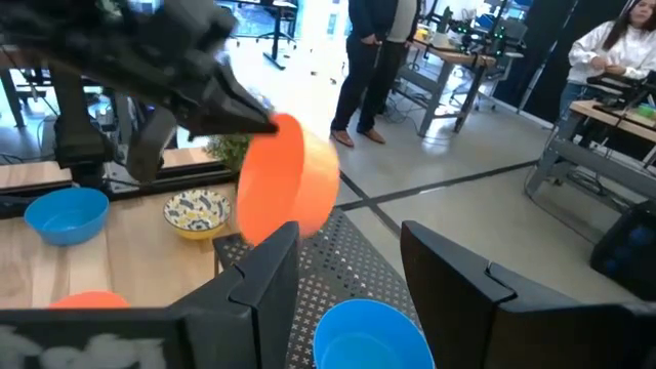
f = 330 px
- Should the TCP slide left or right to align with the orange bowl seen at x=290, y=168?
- left
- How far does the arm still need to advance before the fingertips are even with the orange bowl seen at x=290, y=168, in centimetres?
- 20.3 centimetres
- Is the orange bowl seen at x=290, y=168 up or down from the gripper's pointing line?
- down
